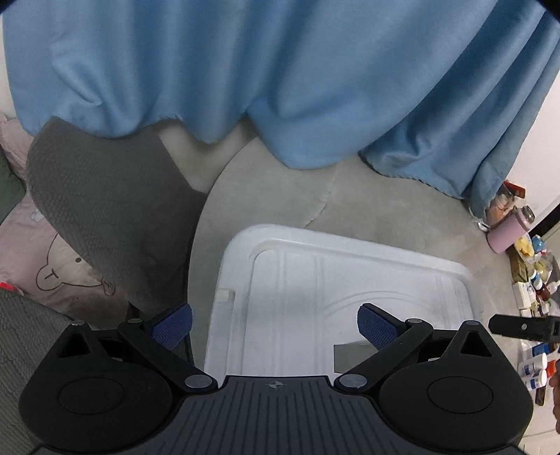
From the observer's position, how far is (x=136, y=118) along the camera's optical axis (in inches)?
20.22

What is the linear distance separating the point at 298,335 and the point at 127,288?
54.3cm

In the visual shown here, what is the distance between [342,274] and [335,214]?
31.5 centimetres

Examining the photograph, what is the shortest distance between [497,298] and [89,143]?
1.110 m

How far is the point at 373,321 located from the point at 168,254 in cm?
69.3

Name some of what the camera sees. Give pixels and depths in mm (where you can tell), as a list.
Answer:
- pink bear fabric [42,266]
- white plastic lid [336,287]: 235 mm
- blue curtain [280,70]: 513 mm
- grey cushion [105,224]: 495 mm

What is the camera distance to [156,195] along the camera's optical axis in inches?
26.77

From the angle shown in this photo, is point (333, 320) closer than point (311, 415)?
No

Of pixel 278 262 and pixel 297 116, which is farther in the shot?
pixel 297 116

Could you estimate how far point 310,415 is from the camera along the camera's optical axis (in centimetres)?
4.9

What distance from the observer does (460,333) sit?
75 millimetres

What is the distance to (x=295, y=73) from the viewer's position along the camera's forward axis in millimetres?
497

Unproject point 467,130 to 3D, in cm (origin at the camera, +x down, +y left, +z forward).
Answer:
(-32.5, -55.0, 55.2)

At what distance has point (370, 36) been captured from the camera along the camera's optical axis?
38.6 centimetres

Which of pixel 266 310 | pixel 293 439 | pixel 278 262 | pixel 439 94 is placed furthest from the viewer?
pixel 439 94

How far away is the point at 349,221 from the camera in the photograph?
1.772 feet

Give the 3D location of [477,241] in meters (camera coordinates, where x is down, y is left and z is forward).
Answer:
(-0.009, -0.641, 0.653)

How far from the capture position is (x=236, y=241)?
24.0cm
